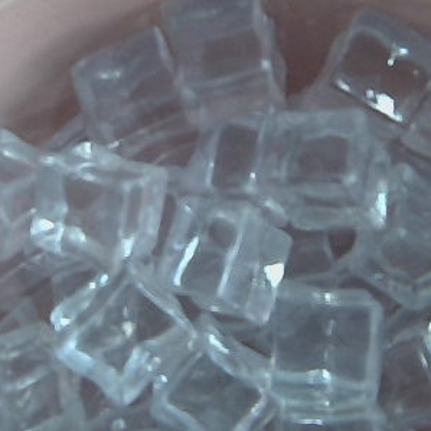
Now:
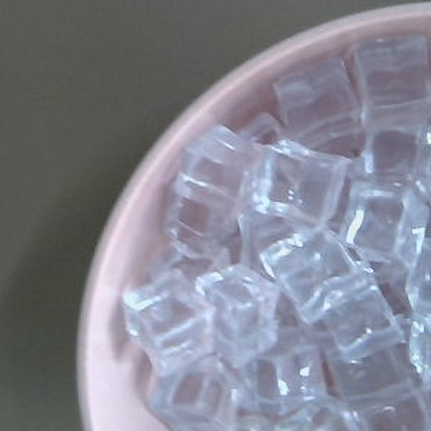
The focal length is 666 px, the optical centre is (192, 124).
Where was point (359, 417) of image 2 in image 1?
out of view
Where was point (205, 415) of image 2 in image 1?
out of view
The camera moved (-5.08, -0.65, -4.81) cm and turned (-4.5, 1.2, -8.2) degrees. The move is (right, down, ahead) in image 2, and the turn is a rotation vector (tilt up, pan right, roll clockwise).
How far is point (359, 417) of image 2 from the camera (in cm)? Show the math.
Match in image 1: out of view, so can't triangulate
Depth ~ 21.5 cm
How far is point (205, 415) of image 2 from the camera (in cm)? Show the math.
Match in image 1: out of view, so can't triangulate
Depth ~ 21.1 cm
